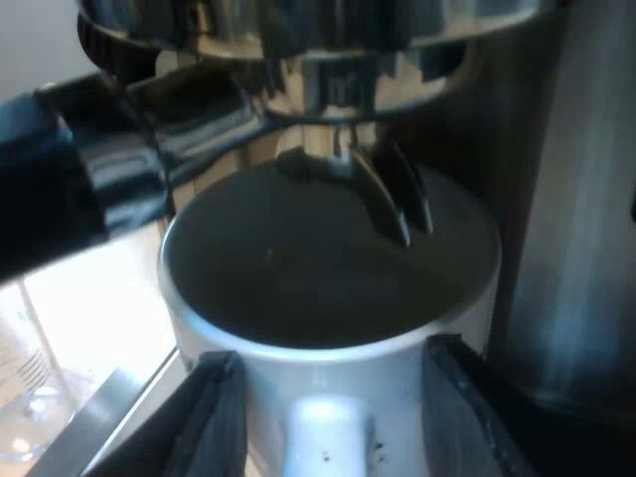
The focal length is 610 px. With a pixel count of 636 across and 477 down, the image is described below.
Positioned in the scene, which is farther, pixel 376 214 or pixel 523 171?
pixel 523 171

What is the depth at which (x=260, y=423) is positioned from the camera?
130 millimetres

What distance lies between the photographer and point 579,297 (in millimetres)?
183

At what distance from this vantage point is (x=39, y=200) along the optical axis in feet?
0.289

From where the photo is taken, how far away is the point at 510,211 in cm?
17.0

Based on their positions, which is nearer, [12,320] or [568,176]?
[568,176]

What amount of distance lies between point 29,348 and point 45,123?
19.0cm

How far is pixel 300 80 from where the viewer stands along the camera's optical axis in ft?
0.323

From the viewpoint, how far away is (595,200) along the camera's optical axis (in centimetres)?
16.0

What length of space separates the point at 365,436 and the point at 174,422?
0.128ft

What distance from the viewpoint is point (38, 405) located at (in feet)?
0.874

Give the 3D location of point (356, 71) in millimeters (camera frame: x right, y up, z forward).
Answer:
(5, 28, 97)

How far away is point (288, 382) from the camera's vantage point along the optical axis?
11.6 cm

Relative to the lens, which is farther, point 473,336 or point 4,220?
point 473,336

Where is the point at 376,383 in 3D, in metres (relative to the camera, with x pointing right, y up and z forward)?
(0.009, -0.025, 0.115)

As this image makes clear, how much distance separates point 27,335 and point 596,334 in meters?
0.215

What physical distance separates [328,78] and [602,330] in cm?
13.4
